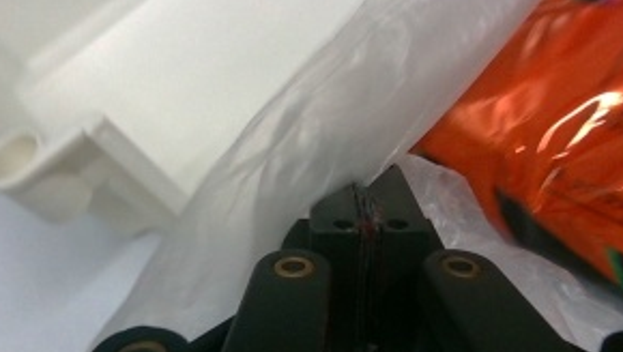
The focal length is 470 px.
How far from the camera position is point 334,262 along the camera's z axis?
3.22 inches

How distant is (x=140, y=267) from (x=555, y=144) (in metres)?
0.16

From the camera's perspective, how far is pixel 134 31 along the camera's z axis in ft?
0.92

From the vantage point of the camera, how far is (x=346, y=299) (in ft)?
0.27

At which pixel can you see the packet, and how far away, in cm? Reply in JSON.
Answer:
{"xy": [604, 114], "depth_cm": 12.9}

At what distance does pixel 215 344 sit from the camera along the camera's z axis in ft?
0.21

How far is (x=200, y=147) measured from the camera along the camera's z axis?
0.22 meters

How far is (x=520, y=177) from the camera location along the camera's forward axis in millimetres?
138

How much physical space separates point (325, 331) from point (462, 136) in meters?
0.10

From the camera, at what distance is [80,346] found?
18.2cm

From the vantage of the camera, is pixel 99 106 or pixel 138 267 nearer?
pixel 138 267

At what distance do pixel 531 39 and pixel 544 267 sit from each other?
0.07m

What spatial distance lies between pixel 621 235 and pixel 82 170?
0.15 m

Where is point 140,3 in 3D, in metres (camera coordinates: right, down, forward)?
(-0.108, -0.109, 0.292)

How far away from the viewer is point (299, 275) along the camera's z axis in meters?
0.07

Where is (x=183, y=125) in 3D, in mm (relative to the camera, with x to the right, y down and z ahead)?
(-64, -25, 231)

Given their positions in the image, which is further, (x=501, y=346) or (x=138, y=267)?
(x=138, y=267)

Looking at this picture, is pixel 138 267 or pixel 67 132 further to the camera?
pixel 138 267
